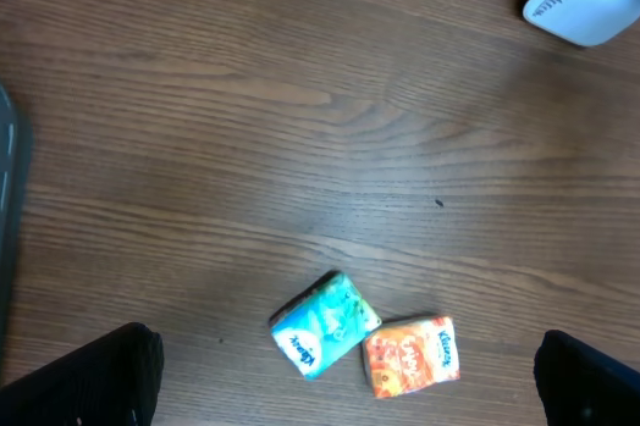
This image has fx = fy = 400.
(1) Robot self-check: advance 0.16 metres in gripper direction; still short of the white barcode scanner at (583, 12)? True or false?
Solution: True
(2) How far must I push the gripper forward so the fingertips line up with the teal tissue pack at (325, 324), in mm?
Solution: 167 millimetres
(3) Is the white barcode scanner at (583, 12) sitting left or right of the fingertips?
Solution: Right
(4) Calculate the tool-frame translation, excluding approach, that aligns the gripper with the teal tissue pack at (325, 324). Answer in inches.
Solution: Left 0.6 inches, down 5.7 inches
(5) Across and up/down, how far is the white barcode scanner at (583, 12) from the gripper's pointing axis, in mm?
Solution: Right 208 millimetres, up 74 millimetres
